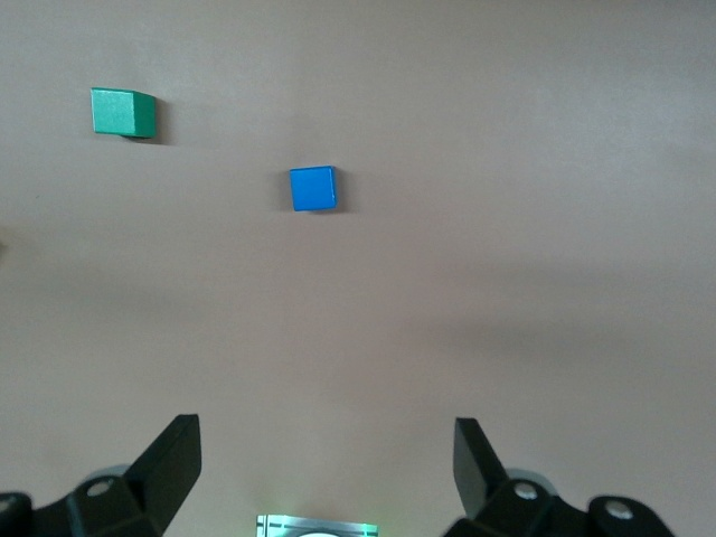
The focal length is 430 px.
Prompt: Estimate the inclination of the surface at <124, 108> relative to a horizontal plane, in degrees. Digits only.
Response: 2

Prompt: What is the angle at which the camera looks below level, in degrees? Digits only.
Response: 76

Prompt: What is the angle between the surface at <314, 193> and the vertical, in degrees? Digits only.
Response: 88

